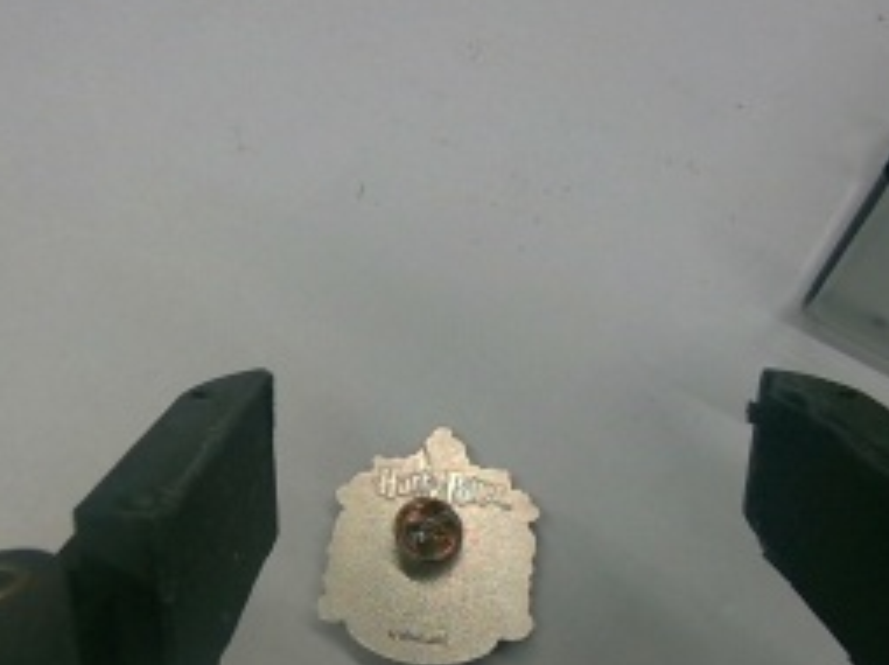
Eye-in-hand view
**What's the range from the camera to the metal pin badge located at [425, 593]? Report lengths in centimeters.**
Approx. 12.4 centimeters.

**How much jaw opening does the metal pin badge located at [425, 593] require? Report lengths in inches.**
Approx. 1.3 inches.

